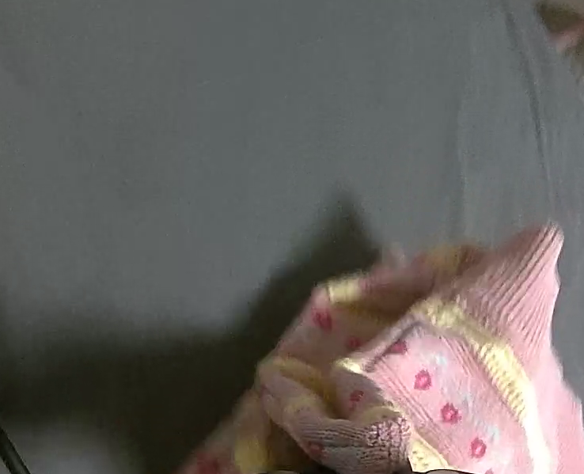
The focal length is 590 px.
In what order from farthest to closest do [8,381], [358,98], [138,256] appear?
[358,98] > [138,256] > [8,381]

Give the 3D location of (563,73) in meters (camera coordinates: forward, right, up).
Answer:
(0.621, 0.308, 0.197)

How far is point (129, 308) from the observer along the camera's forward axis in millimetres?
197

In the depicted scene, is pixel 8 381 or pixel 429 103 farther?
pixel 429 103

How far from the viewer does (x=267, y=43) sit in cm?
29.4

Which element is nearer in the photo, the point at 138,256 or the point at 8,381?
the point at 8,381

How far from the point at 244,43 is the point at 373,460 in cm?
22.3

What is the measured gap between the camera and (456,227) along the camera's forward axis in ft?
1.12

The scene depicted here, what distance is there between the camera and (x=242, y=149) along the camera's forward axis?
0.843ft

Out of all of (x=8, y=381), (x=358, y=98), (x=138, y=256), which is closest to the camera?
(x=8, y=381)

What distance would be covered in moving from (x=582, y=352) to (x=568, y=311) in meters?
0.03

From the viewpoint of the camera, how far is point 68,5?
0.730 feet

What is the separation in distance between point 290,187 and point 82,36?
0.11m

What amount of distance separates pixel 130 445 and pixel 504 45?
1.644ft

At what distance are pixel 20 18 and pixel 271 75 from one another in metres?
0.13

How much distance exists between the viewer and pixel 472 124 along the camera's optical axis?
1.342 feet

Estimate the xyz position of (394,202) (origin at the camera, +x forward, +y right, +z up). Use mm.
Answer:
(313, 54, 19)

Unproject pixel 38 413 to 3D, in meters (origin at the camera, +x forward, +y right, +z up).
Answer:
(0.163, -0.078, -0.051)

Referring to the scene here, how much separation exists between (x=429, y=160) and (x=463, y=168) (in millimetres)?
37

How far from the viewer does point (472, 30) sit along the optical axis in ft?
1.59

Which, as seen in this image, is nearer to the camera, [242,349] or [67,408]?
[67,408]

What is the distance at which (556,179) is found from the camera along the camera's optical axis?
0.48 m

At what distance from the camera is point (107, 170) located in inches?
8.26
